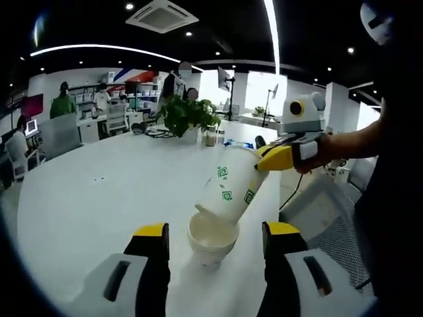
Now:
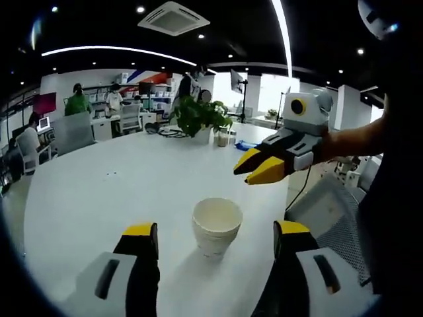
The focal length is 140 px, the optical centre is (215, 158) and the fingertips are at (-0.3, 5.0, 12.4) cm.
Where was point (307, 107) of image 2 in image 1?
[305, 108]
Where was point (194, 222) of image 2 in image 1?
[188, 232]
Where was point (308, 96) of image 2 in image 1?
[307, 98]
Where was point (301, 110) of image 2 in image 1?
[299, 111]
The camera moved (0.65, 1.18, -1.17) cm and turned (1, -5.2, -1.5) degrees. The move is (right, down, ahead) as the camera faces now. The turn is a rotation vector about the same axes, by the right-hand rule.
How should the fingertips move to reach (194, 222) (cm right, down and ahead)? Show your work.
Match in image 1: (188, 232)
Lens distortion: too large to triangulate
Depth ~ 17.7 cm
Right of the camera ~ -2.8 cm
Down from the camera ~ 8.9 cm
From the fingertips = (right, down, depth) - fingertips = (-2.8, 8.9, 17.7) - (-0.3, 5.0, 12.4) = (-2.5, 3.9, 5.3) cm
Would closing now pinch that exact spot? no
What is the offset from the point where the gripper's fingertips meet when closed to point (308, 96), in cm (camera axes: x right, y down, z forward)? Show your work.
Match in image 1: (307, 98)
Lens distortion: too large to triangulate
Depth ~ 15.6 cm
Right of the camera ~ 13.8 cm
Down from the camera ~ -9.0 cm
From the fingertips = (right, down, depth) - fingertips = (13.8, -9.0, 15.6) - (-0.3, 5.0, 12.4) = (14.1, -14.0, 3.2) cm
Would closing now pinch that exact spot? no
